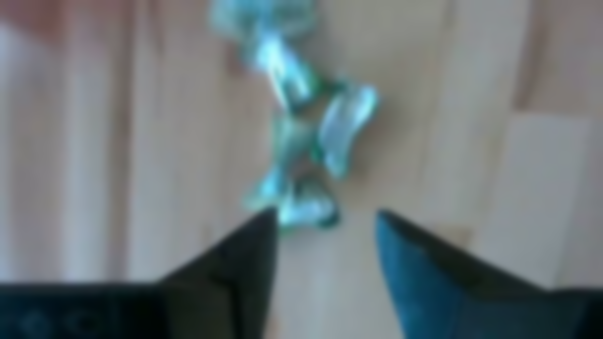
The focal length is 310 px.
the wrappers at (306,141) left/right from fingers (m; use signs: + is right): -0.01
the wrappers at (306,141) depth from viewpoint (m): 0.17
